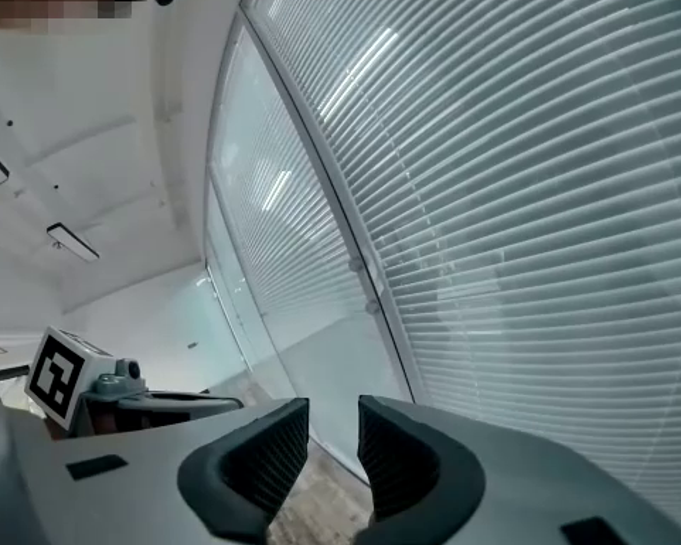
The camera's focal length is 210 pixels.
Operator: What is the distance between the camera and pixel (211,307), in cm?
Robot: about 369.9 cm
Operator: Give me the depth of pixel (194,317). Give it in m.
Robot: about 3.543 m
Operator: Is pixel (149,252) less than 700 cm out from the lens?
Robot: yes
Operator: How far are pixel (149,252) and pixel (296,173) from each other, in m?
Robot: about 4.005 m
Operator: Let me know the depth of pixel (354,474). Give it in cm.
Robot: about 103.3 cm
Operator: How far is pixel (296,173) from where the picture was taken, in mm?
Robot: about 639 mm
